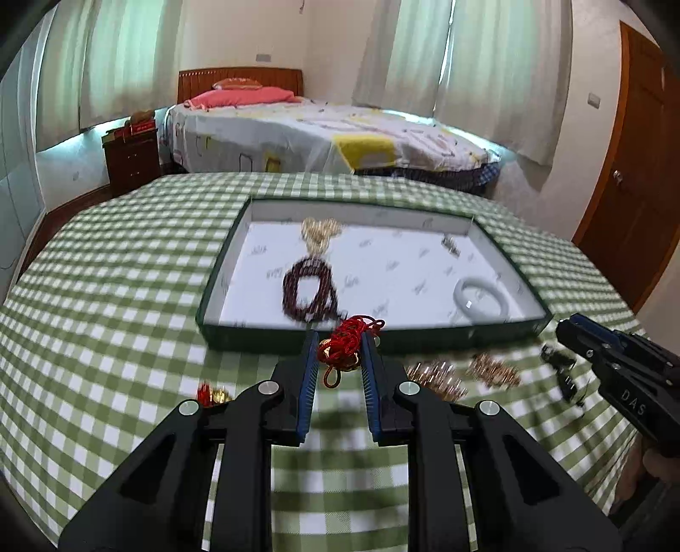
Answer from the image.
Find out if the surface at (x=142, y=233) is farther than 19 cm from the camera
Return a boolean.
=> true
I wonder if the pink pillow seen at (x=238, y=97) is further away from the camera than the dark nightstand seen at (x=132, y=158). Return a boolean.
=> true
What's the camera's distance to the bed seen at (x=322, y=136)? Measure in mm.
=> 555 mm from the camera.
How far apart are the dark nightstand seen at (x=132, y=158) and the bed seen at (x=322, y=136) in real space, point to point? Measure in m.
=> roughly 1.776 m
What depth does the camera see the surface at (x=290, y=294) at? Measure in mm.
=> The surface at (x=290, y=294) sits about 227 mm away.
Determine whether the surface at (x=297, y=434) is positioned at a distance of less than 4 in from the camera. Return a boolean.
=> true
